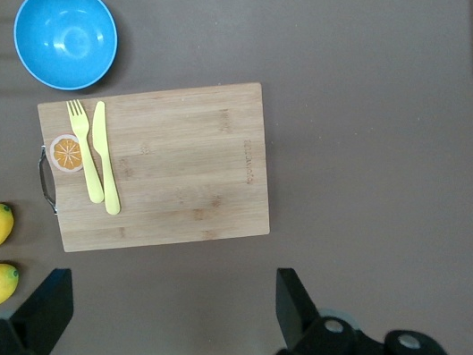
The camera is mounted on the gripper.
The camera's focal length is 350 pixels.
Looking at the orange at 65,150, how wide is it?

0.04 m.

